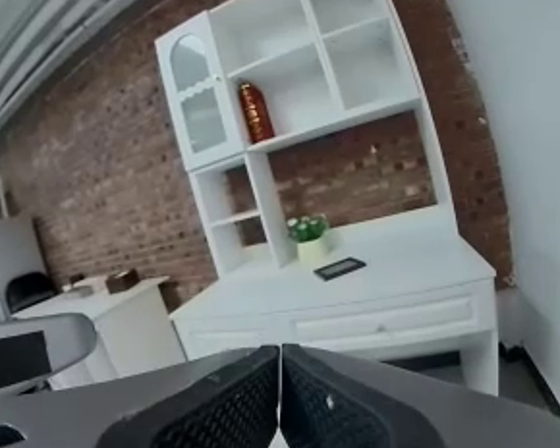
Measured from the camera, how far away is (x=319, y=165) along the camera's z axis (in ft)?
4.42

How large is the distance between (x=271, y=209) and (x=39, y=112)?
2345 mm

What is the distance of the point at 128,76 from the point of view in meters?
1.61

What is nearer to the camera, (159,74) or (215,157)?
(215,157)

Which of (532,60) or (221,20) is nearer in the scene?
(532,60)

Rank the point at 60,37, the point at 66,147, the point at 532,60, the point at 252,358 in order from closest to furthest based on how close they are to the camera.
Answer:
the point at 252,358
the point at 532,60
the point at 60,37
the point at 66,147

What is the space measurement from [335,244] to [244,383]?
1245 mm

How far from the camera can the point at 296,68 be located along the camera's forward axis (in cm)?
117.4

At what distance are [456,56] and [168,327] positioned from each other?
82.49 inches

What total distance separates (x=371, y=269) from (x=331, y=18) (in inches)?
42.69

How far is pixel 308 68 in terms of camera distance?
1.20 meters

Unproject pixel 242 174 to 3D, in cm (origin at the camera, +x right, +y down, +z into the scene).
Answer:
(-19.5, -25.5, 148.4)

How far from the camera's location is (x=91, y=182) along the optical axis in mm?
1874

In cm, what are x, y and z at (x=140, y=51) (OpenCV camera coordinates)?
(-88.6, -108.2, 155.4)

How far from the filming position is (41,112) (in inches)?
77.84

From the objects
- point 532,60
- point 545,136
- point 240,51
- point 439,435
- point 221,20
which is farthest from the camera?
point 240,51

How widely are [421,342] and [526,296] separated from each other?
0.77 meters

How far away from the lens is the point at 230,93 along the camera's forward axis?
110.5 cm

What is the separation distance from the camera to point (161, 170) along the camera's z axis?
5.419ft

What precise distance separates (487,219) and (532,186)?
1.047 ft

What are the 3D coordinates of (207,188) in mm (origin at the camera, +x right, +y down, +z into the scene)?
(-329, -161, 1290)

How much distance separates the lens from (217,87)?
1.10 metres

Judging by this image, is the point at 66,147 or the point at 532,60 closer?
the point at 532,60
